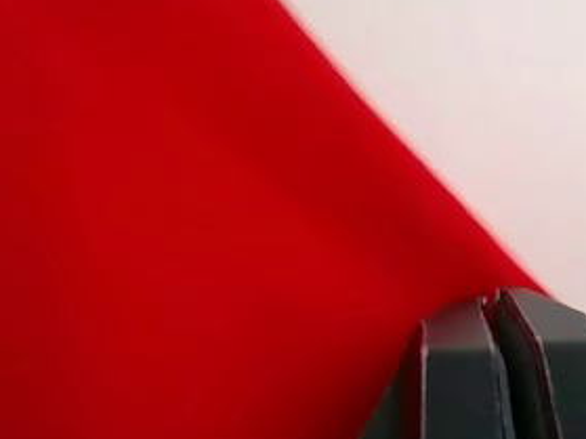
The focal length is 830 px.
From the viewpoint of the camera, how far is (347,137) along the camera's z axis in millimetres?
111

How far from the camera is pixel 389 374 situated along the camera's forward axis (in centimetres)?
8.9

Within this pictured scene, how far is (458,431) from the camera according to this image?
0.06m

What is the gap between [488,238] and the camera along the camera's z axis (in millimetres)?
105

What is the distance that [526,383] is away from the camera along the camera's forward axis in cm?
6.6

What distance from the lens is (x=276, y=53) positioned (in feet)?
0.39
